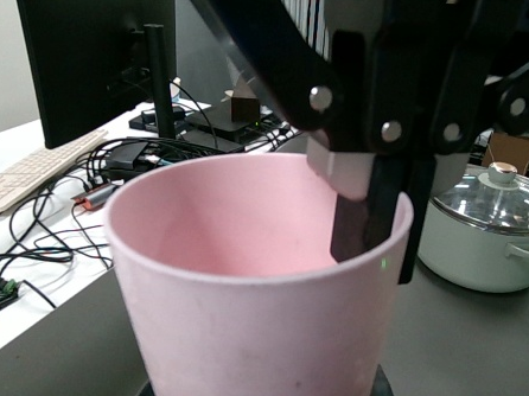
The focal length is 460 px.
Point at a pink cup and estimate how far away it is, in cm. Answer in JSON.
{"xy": [261, 332], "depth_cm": 8.3}
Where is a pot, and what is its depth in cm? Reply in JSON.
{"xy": [490, 238], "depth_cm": 71.5}
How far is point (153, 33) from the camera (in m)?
0.952
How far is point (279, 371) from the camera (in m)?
0.089
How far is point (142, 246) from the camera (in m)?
0.116
